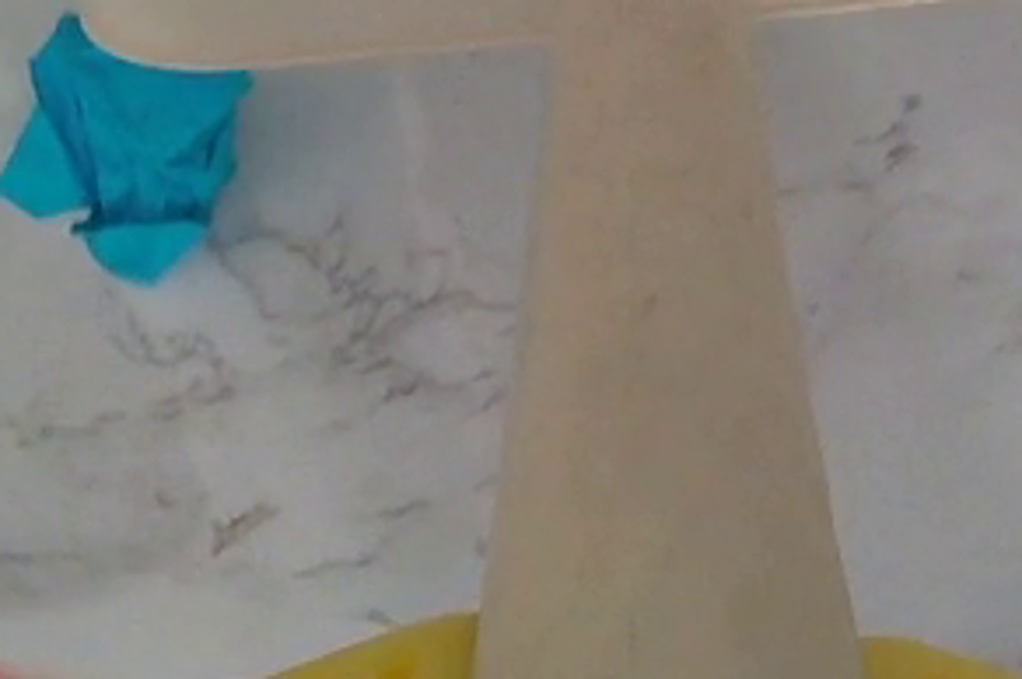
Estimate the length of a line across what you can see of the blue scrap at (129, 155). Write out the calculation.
Actual size ≈ 3.8 cm
Edges: (28, 118), (221, 190)
Size in pixels = √((221 − 28)² + (190 − 118)²) = 206 px
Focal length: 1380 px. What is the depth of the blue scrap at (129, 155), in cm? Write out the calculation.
Distance from the camera = focal length × actual size ÷ size in pixels = 1380 × 3.8 ÷ 206 = 25.5 cm
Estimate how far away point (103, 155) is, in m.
0.264
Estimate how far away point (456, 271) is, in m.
0.277
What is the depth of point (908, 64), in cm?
27.7
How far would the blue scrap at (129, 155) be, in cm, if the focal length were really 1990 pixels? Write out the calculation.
Distance from the camera = focal length × actual size ÷ size in pixels = 1990 × 3.8 ÷ 206 = 36.7 cm
